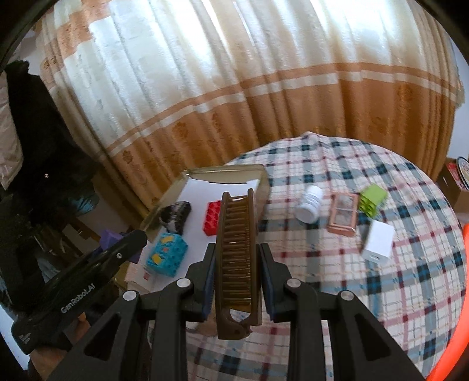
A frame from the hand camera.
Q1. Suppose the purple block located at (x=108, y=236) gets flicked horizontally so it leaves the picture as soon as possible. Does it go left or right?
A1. Left.

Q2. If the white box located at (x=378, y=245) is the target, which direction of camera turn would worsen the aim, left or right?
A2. Left.

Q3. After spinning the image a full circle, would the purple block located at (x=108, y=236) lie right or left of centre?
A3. Left.

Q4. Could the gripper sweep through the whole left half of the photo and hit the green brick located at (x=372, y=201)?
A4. No.

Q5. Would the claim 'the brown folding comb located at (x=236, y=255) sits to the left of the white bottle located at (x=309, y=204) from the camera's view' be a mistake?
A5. No.

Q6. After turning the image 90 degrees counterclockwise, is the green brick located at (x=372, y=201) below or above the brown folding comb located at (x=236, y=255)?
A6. Above.

